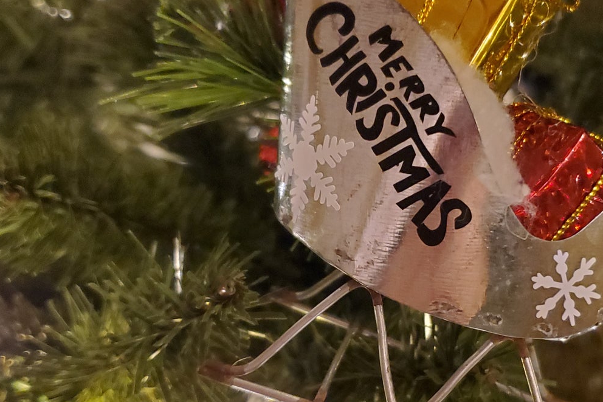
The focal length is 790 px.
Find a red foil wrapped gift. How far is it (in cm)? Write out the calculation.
Position in the image: (563, 174)
Opposite edges: (520, 104), (591, 219)
Size in the image = sqrt((591 - 520)**2 + (219 - 104)**2) = 135 px
True size ~ 2.9 cm
Depth = focal length * true size / size in the image = 790 * 2.9 / 135 = 17.0 cm
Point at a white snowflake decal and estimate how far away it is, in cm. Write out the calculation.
Position in the image: (310, 160)
Opposite edges: (300, 217), (310, 96)
Size in the image = sqrt((310 - 300)**2 + (217 - 96)**2) = 121 px
True size ~ 2.6 cm
Depth = focal length * true size / size in the image = 790 * 2.6 / 121 = 17.0 cm
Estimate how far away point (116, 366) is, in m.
0.186
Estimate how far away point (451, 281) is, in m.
0.168
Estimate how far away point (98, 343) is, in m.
0.187
